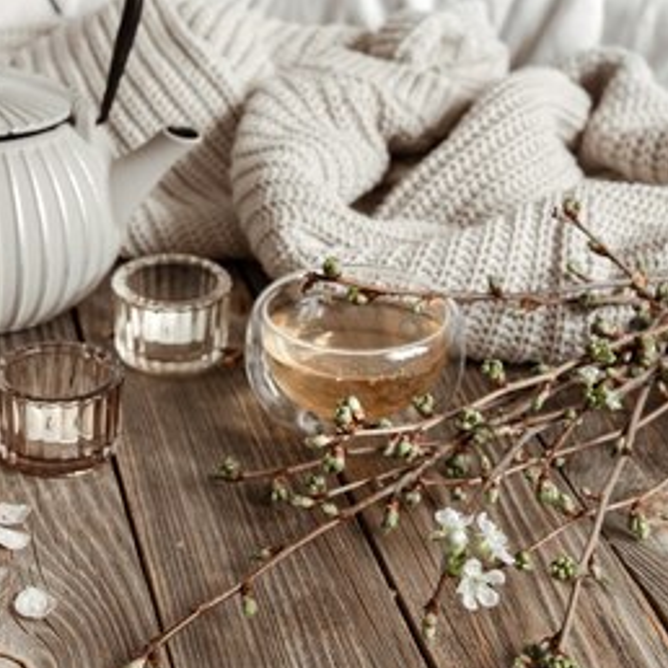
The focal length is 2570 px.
Check: pixel (286, 560) nearer than 65 cm to camera? True or false? Answer: false
At what distance from the camera does the votive glass holder near (58, 407) appear? [centimetres] Answer: about 103.3 cm
the depth at pixel (211, 402)? [centimetres] Answer: about 110.5 cm
